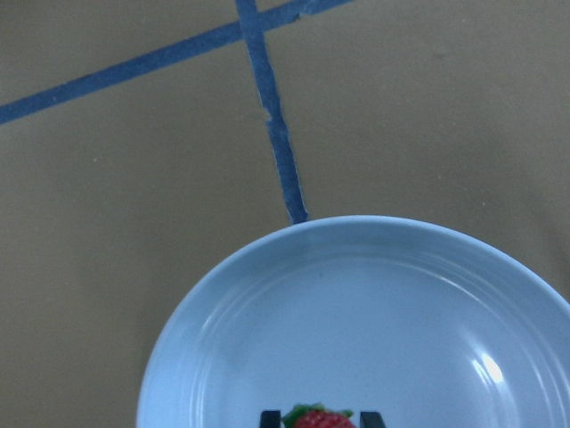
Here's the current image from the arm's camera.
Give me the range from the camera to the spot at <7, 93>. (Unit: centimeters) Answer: roughly 22.4 centimeters
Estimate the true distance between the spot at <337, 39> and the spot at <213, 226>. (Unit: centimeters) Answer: roughly 10.6 centimeters
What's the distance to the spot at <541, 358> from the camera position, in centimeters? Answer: roughly 16.5 centimeters
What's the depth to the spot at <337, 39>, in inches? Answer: roughly 7.5 inches
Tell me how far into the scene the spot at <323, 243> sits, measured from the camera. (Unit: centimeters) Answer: roughly 17.6 centimeters
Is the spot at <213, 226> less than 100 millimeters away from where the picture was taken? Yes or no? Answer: no
